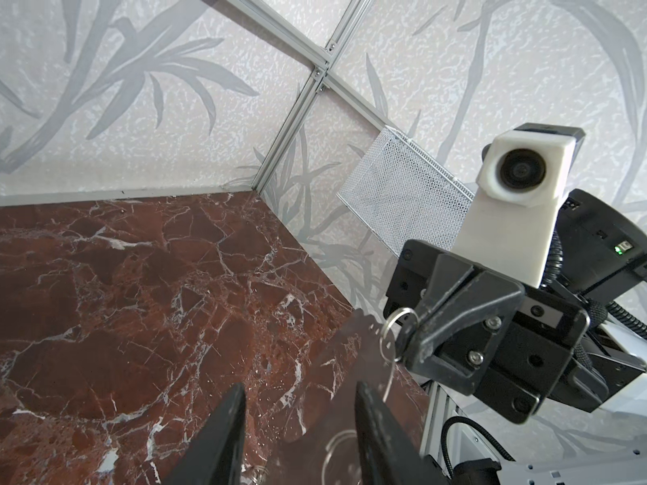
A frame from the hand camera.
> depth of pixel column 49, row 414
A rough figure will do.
26 centimeters
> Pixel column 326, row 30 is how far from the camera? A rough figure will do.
65 centimeters
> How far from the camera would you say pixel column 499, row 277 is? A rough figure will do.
16 centimeters
